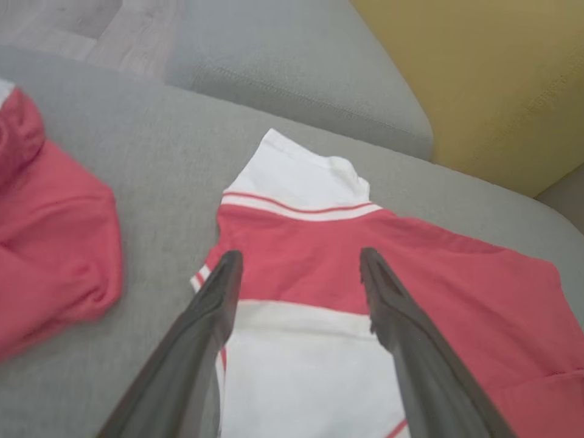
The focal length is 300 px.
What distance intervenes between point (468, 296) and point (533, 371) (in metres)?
0.094

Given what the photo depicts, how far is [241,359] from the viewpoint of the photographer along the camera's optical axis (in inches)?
6.80

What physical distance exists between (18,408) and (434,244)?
338 millimetres

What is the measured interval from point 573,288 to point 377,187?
1.073 ft

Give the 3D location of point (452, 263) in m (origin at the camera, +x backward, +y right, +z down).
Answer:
(-0.303, 0.168, 0.047)

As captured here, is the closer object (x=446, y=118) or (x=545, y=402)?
(x=545, y=402)

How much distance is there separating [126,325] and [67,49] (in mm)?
1072

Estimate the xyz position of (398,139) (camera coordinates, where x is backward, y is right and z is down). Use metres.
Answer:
(-0.623, 0.224, -0.167)

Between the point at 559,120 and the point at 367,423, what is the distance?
0.698 meters

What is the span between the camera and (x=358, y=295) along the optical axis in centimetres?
23.2

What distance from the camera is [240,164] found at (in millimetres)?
285

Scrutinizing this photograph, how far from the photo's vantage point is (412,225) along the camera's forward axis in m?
0.294

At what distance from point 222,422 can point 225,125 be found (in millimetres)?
270

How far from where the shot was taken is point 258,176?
27.7 centimetres

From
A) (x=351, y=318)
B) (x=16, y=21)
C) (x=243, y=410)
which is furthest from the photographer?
(x=16, y=21)

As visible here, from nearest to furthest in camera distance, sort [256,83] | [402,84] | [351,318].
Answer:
[351,318] < [256,83] < [402,84]

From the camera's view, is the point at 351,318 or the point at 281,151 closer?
the point at 351,318

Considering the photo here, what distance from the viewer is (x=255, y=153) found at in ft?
0.993

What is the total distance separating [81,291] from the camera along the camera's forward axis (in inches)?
5.97

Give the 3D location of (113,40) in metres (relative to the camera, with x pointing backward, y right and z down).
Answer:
(-0.998, -0.593, -0.595)

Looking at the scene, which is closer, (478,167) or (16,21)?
(478,167)

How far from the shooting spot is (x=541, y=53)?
1.754ft

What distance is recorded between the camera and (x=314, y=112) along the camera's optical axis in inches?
21.50
